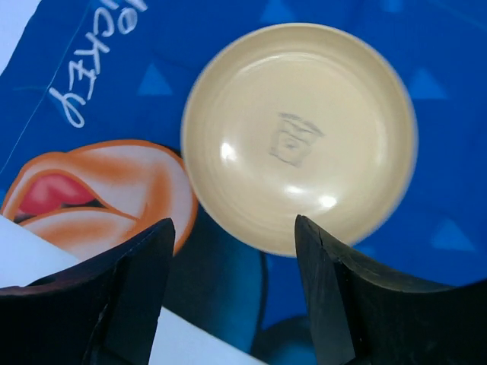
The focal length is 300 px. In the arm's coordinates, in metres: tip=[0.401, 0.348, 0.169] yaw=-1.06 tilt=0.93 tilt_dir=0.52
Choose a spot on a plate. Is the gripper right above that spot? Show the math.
Plate: at (300, 121)
Spot straight below the gripper: (242, 213)
Offset right in the image ~ 0.055 m
Offset up in the image ~ 0.084 m
Image right, in the arm's axes = (cos(yaw), sin(yaw)) = (cos(-1.06), sin(-1.06)) = (0.489, -0.872)
Image up, in the arm's axes = (-sin(yaw), cos(yaw)) = (0.872, 0.489)
Move = offset right * image right + offset up * image up = 0.055 * (0.489, -0.872) + 0.084 * (0.872, 0.489) = (0.100, -0.007) m
Target = tip + move = (0.401, 0.348) + (0.100, -0.007) = (0.501, 0.341) m
Distance to move = sqrt(0.100**2 + (-0.007)**2) = 0.100 m
Lined up (within 0.02 m)? 0.100 >= 0.02, so no
